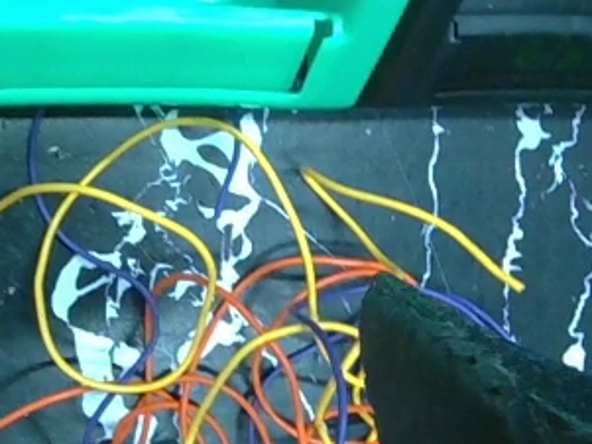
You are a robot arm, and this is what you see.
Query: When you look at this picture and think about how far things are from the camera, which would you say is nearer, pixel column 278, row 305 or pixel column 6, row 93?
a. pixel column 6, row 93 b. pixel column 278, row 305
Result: a.
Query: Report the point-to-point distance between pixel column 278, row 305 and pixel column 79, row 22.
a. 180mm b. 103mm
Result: b.
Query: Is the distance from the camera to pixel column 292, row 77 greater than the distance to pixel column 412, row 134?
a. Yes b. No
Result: b.
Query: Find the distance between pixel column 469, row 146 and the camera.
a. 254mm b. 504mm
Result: a.
